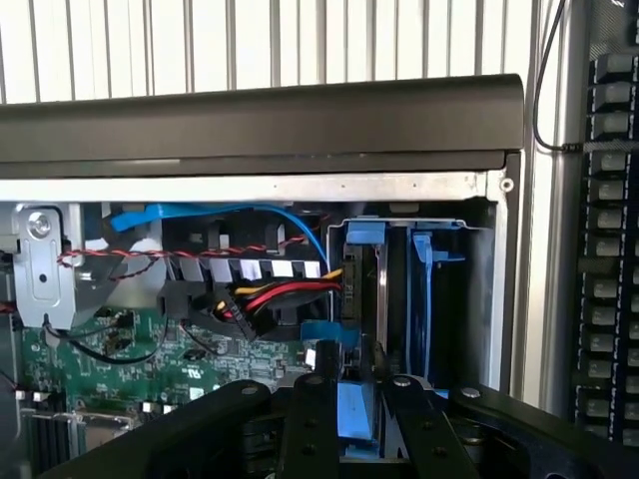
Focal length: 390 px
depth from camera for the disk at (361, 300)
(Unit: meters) approximately 0.182 m
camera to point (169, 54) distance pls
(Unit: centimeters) approximately 35.1 cm
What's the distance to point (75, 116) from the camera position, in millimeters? approximately 179 mm
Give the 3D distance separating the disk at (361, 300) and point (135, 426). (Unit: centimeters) approximately 30.4 cm
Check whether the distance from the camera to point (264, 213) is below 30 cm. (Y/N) Y
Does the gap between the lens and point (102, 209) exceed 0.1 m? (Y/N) Y
